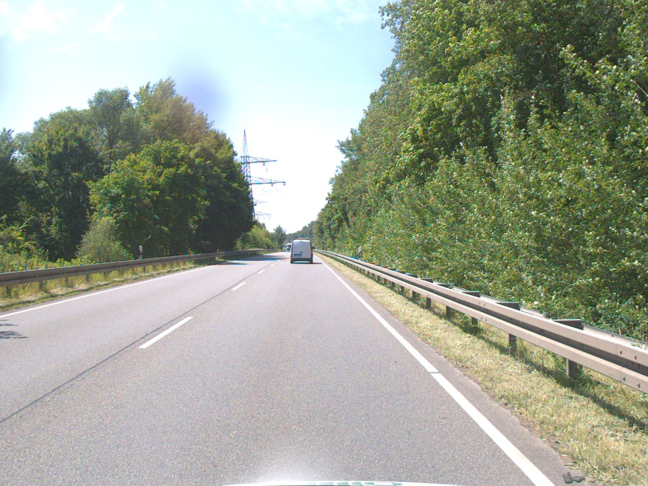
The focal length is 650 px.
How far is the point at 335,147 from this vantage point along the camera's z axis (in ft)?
243

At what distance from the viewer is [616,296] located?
987 centimetres

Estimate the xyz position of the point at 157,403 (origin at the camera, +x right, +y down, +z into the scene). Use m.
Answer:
(-1.61, 1.48, 6.32)

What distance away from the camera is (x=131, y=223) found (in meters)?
42.0

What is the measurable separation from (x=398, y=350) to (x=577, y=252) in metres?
4.24

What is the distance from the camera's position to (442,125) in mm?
23355

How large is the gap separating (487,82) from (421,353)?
1077 centimetres

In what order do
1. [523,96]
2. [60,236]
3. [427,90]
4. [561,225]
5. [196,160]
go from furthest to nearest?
[60,236]
[196,160]
[427,90]
[523,96]
[561,225]

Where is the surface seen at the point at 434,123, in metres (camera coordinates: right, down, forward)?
(3.94, -4.08, 23.44)

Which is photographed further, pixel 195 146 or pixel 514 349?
pixel 195 146

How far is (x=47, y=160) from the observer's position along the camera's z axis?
5584 cm

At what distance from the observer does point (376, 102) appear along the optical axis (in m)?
56.3

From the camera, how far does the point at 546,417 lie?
5.65 meters

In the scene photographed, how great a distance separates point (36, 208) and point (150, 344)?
192ft

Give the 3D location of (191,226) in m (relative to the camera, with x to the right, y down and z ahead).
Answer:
(-11.99, -1.47, 59.06)

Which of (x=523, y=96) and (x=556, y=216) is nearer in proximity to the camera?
(x=556, y=216)

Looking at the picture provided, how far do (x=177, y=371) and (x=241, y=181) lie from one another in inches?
2640

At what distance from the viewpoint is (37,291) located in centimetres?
1830

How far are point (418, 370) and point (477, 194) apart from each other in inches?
344

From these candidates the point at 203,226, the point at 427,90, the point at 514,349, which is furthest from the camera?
the point at 203,226

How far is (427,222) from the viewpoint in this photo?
81.6 feet

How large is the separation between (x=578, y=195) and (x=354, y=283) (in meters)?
15.6

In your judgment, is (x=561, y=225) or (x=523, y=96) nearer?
(x=561, y=225)
